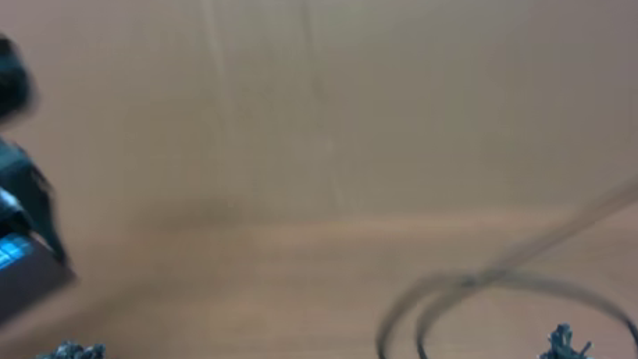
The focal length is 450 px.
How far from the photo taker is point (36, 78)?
73.3 centimetres

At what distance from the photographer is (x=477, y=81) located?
0.559 m

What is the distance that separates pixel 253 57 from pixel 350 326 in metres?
0.387

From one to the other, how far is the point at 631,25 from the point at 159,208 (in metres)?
0.698

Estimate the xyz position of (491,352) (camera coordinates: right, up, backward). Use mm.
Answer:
(140, -140, -356)

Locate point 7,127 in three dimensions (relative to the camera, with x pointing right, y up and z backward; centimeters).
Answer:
(-53.6, 8.9, -78.3)

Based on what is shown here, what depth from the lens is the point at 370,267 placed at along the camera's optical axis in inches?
20.20

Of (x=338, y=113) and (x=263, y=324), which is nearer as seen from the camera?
(x=263, y=324)

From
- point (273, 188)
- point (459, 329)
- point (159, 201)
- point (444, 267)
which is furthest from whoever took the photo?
point (159, 201)

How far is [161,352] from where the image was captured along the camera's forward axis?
43.1cm

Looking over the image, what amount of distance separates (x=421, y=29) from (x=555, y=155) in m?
0.229

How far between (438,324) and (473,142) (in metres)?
0.273

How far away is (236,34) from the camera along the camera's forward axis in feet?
2.043

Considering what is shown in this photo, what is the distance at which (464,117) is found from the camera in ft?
1.896

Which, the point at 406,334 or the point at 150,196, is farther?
the point at 150,196

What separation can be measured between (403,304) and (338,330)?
0.233 ft

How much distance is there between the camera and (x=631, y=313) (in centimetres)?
36.9

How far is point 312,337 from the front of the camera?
41.4 cm

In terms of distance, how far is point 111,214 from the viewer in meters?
0.786

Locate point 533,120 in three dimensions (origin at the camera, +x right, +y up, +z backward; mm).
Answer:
(265, 73, -557)

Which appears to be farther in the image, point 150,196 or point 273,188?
point 150,196

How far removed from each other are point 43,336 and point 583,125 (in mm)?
674

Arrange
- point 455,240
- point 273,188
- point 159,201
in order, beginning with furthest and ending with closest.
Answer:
1. point 159,201
2. point 273,188
3. point 455,240
